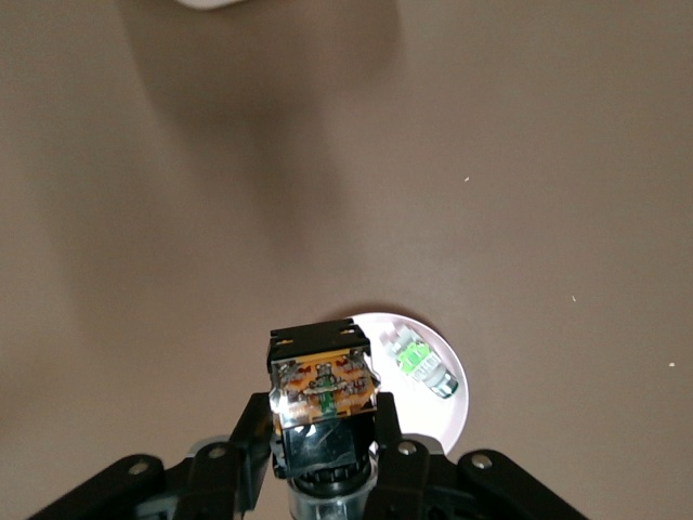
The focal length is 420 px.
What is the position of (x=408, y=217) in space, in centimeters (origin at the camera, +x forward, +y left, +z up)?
(42.0, -6.0, 4.5)

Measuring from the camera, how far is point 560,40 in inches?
15.72

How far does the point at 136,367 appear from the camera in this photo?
17.31 inches

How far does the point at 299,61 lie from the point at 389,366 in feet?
1.040

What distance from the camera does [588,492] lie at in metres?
0.454

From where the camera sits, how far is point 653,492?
1.487 ft

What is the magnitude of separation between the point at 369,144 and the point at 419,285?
0.149 metres

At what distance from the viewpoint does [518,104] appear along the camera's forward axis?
40.7cm

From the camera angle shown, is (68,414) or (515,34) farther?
(68,414)

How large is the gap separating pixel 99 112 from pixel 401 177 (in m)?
0.305

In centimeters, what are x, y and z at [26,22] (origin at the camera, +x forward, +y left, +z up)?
(40.0, 30.9, 23.0)

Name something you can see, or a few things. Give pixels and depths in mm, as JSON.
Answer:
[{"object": "pink plate", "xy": [421, 366], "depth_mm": 408}]

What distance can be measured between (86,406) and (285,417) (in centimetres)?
42.0

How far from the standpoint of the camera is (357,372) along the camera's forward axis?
14.1cm

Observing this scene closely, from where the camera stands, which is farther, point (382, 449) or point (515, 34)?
point (515, 34)

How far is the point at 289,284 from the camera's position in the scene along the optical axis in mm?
429

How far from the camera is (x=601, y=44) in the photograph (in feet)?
1.311

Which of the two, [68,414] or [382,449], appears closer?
[382,449]
